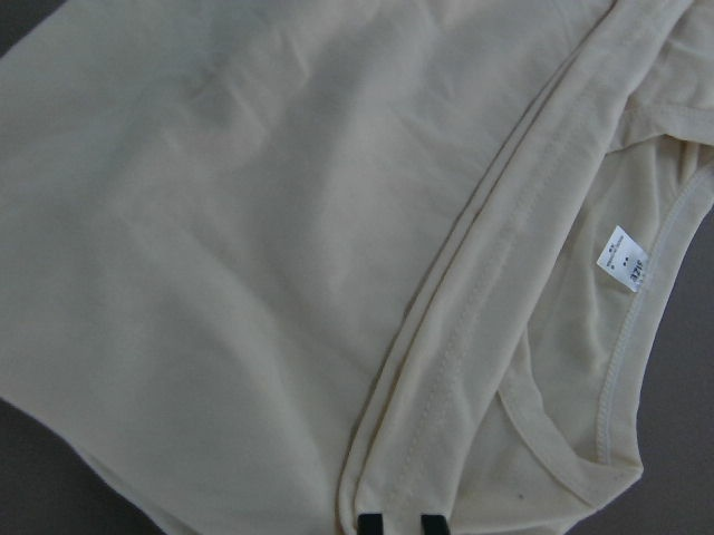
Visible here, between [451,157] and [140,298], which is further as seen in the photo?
[451,157]

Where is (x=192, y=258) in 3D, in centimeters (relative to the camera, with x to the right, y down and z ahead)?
(-6.2, -0.3, 19.2)

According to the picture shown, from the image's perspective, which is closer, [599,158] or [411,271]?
[411,271]

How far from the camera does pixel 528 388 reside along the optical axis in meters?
0.212

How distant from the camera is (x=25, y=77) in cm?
19.9

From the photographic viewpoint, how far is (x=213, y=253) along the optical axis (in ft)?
0.638

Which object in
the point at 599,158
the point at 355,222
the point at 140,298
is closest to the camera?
the point at 140,298

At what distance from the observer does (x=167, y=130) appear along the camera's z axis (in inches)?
7.94

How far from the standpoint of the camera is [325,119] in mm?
216

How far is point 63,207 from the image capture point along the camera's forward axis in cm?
18.8

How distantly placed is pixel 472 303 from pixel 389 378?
46 millimetres

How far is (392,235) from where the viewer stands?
8.34 inches

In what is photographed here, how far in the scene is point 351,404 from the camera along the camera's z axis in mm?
198

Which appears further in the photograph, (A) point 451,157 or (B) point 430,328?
(A) point 451,157

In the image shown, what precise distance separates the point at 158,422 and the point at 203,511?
3.4 cm

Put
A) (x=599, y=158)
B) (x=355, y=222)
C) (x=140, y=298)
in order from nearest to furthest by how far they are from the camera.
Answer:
(x=140, y=298) → (x=355, y=222) → (x=599, y=158)

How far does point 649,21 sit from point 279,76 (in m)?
0.193

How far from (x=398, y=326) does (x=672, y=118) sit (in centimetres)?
17.0

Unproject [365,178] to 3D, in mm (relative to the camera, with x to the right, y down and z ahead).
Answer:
(3, -36, 214)

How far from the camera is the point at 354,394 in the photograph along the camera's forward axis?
19.9cm

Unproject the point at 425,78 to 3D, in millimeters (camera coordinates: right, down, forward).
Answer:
(30, -85, 233)

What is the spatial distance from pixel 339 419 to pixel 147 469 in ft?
0.225

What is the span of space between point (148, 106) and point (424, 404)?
0.158 metres
